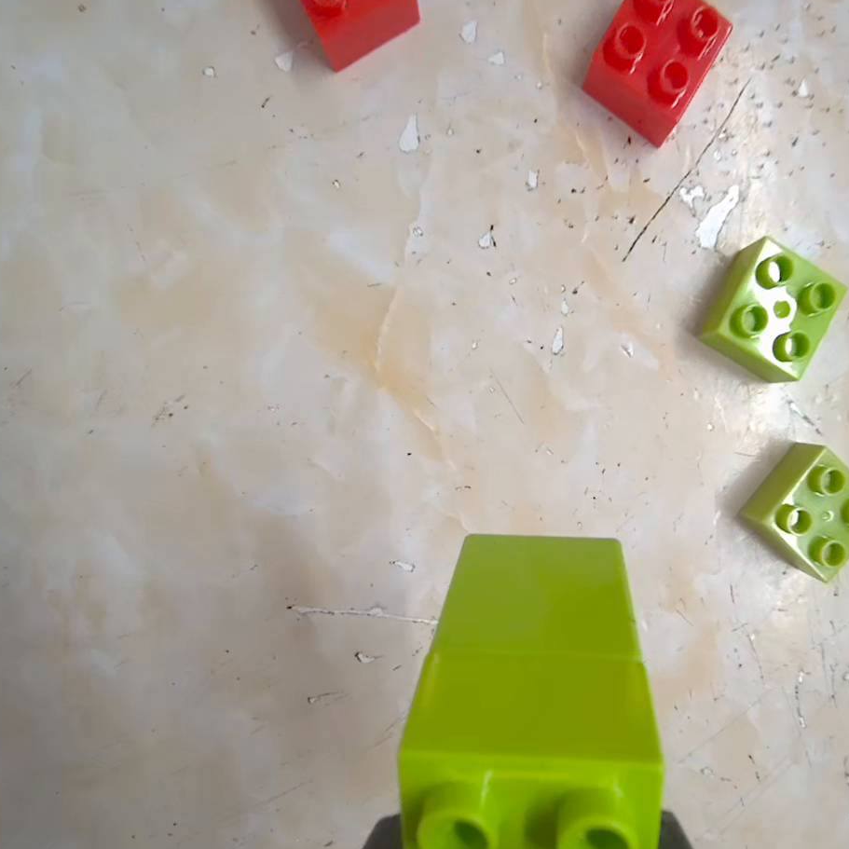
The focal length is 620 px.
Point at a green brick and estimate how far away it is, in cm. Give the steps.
Pixel: (530, 760)
Opposite edges: (402, 807), (659, 807)
Apparent size = 659 - 402 = 257 px
Physical size: about 3.1 cm
Depth = focal length * physical size / apparent size = 620 * 3.1 / 257 = 7.5 cm
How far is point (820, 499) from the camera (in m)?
0.21
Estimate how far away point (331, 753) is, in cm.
22.6
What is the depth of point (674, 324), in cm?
21.6
